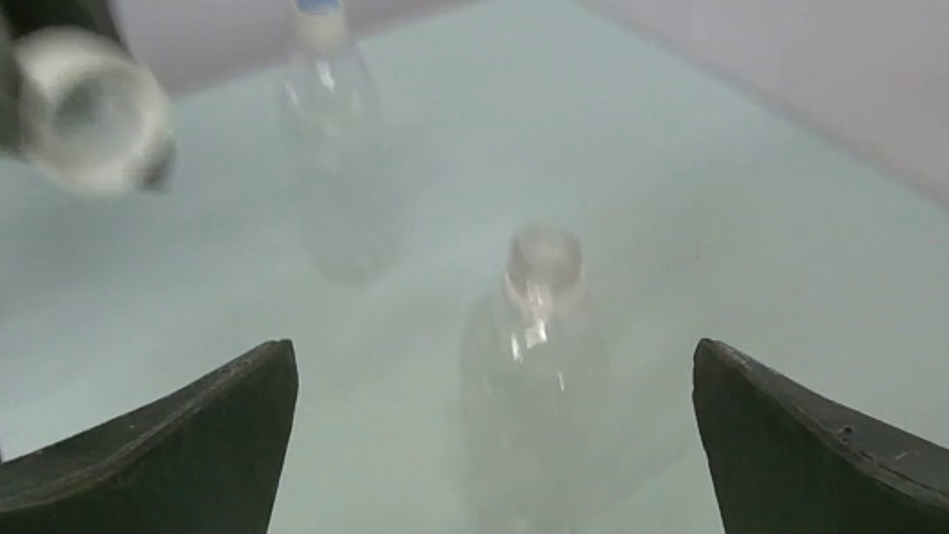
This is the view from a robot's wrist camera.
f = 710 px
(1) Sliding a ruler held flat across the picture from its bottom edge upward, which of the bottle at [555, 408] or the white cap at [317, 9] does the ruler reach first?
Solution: the bottle
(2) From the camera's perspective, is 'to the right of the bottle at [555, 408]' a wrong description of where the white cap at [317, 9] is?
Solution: yes
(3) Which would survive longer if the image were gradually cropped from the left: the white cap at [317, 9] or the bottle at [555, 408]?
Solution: the bottle
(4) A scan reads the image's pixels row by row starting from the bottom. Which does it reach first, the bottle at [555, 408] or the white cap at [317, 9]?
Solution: the bottle
